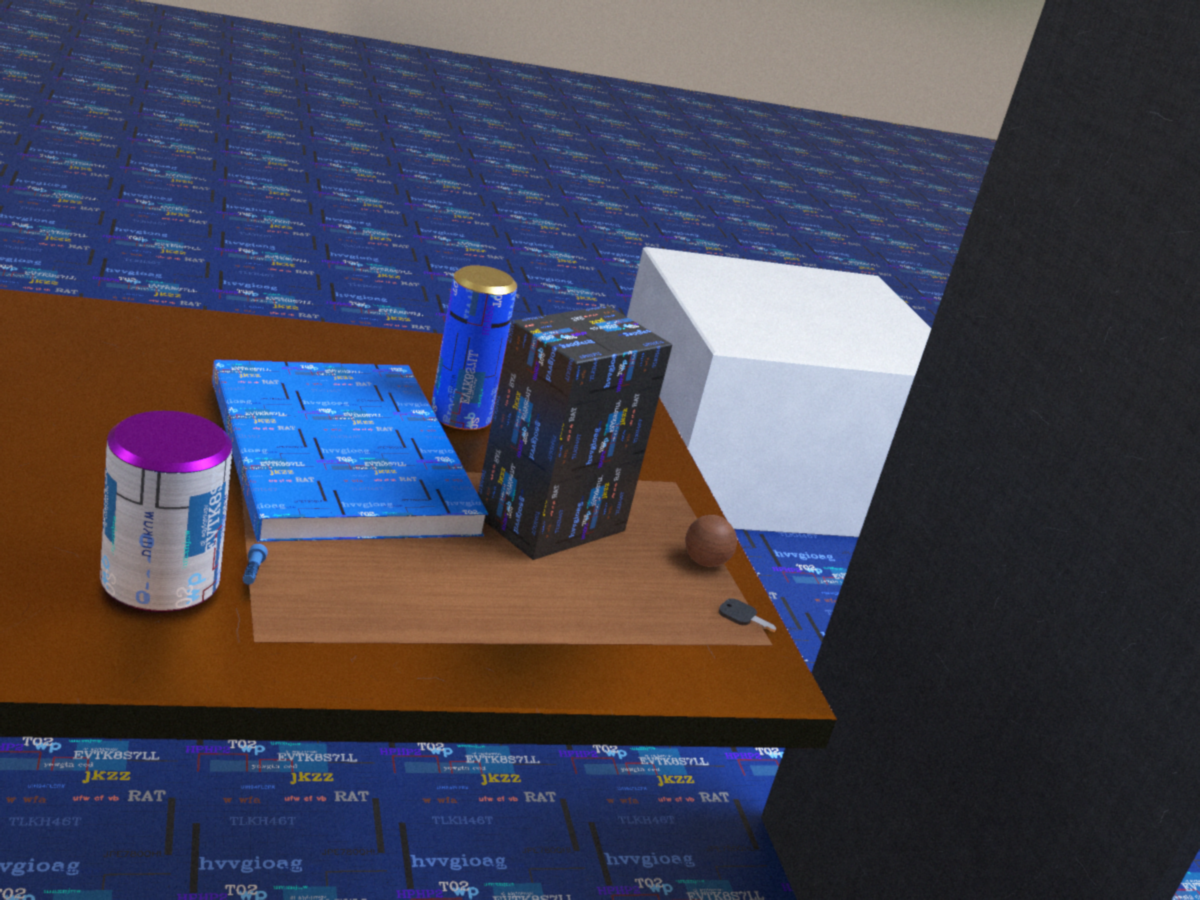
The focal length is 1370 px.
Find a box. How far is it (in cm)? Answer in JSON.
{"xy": [570, 428], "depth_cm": 96.7}
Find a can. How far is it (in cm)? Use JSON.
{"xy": [164, 510], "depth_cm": 82.9}
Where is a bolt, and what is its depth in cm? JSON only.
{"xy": [254, 562], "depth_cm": 92.0}
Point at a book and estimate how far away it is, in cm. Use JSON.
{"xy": [342, 453], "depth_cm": 105.2}
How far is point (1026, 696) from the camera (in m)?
1.261
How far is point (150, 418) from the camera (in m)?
0.859
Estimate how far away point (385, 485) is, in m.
1.024
